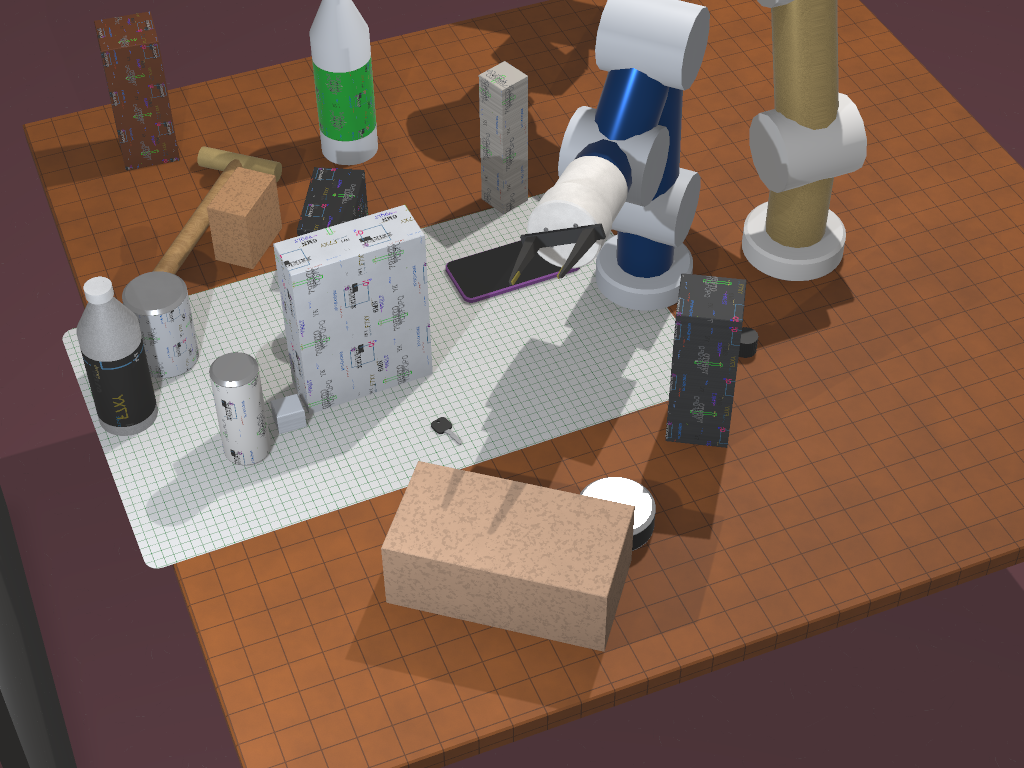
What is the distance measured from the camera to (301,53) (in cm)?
378.4

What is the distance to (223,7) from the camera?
390.8 centimetres

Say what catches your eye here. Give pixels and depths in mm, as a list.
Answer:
- can (240,408): 1891 mm

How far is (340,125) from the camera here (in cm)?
228.7

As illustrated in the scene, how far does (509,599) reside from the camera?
1763 mm

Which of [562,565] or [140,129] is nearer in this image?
[562,565]

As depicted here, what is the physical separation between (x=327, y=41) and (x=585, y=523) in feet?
2.54

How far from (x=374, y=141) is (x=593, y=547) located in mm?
801

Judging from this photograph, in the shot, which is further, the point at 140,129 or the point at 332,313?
the point at 140,129

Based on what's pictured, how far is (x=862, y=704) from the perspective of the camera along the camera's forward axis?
8.574 feet

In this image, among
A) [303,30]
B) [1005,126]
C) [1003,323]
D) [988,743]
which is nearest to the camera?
[1003,323]

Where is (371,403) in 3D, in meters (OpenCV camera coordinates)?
(-0.163, 0.023, 2.027)

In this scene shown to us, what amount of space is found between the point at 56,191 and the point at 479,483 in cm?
82.4

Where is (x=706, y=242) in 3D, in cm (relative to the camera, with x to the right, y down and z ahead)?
(24.7, -18.0, 222.1)

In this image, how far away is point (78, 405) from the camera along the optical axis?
3.06 m

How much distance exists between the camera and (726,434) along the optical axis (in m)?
1.96

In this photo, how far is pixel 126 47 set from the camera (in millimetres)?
2198

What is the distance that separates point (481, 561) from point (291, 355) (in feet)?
1.31
